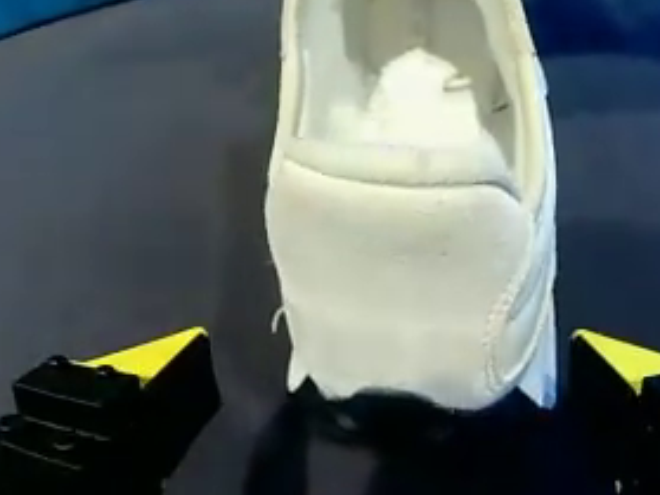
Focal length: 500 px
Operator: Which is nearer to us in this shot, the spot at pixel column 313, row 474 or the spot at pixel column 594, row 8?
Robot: the spot at pixel column 313, row 474
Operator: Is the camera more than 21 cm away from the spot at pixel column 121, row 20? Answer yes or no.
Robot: yes
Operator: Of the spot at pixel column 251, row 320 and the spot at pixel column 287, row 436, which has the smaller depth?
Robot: the spot at pixel column 287, row 436
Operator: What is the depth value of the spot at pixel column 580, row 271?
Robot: 18.0 cm
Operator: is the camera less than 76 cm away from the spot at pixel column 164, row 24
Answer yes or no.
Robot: yes
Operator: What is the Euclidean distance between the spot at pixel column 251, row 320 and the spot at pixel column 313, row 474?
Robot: 6.7 cm
